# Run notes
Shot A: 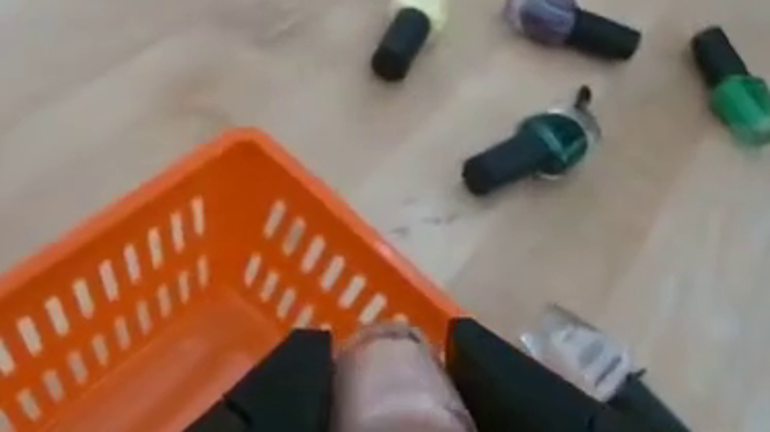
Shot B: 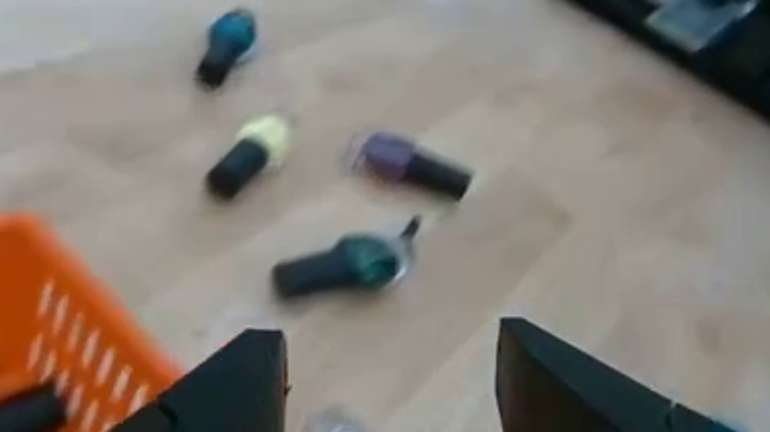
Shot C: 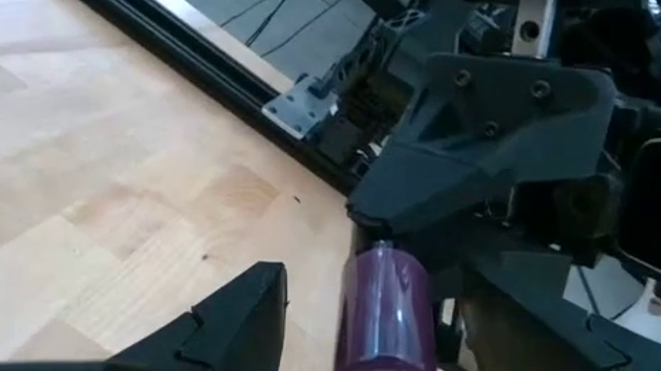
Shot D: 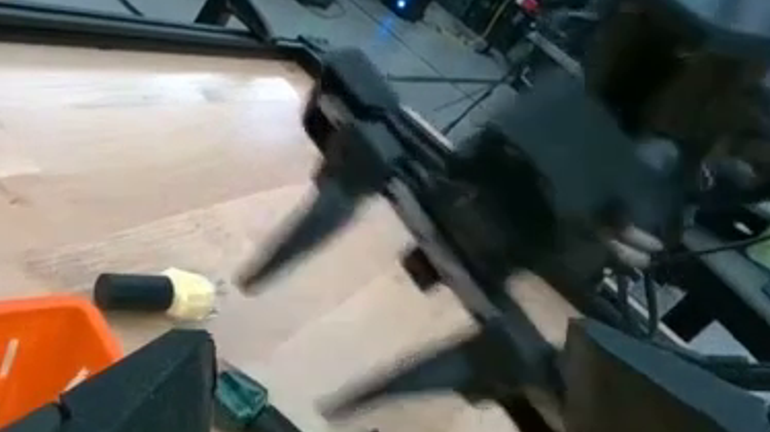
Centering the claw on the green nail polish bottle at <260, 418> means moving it 38 millimeters left and 114 millimeters down.
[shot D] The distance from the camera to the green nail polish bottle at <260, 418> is 275 millimeters.
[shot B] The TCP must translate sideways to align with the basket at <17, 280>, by 100 millimeters left.
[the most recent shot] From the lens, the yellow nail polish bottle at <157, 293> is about 292 millimeters away.
